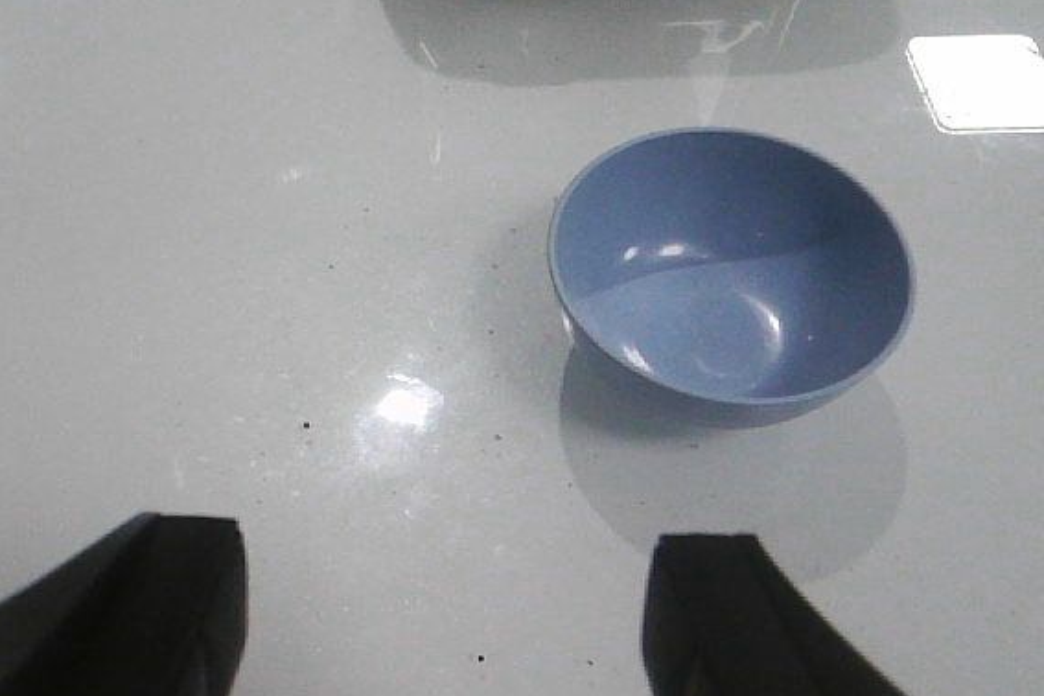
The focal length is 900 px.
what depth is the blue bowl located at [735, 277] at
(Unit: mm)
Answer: Roughly 394 mm from the viewpoint.
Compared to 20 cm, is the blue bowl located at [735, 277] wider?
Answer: No.
